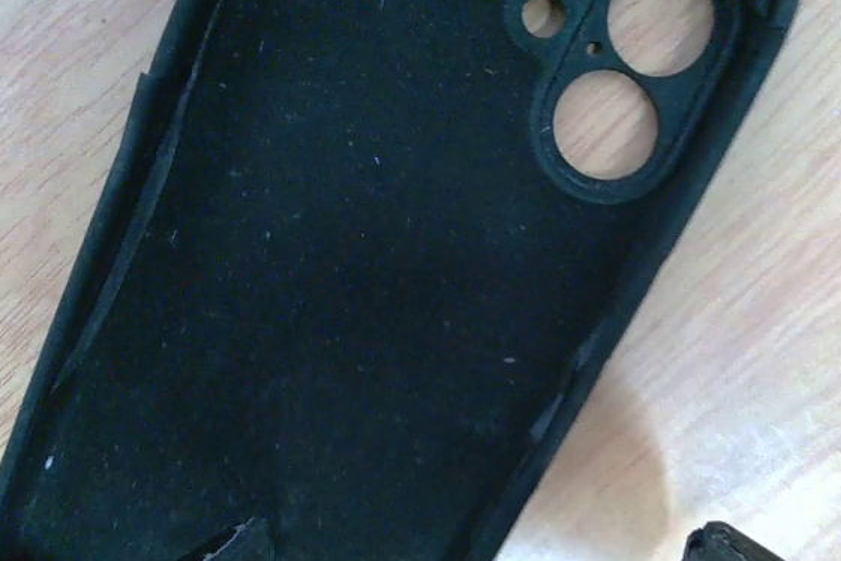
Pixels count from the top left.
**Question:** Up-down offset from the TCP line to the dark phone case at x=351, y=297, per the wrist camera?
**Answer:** 37 mm up

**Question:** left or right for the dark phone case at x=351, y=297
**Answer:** Left

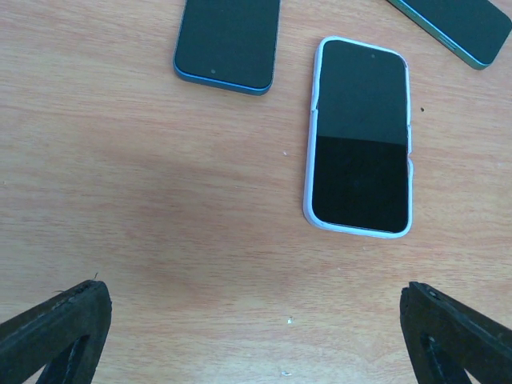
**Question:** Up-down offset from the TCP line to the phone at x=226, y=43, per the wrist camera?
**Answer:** 69 mm up

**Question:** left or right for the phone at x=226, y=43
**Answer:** Left

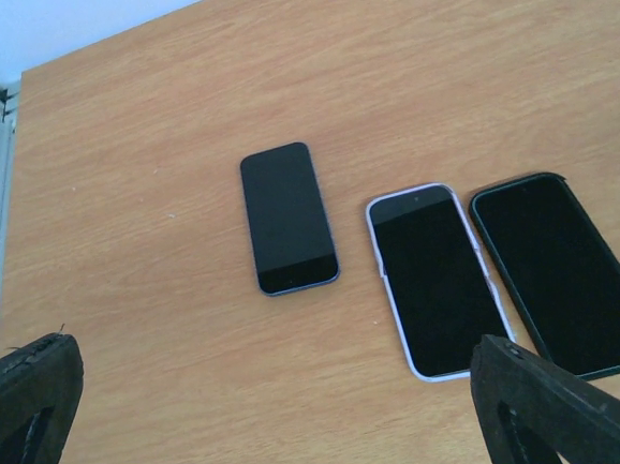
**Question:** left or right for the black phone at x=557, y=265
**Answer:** Right

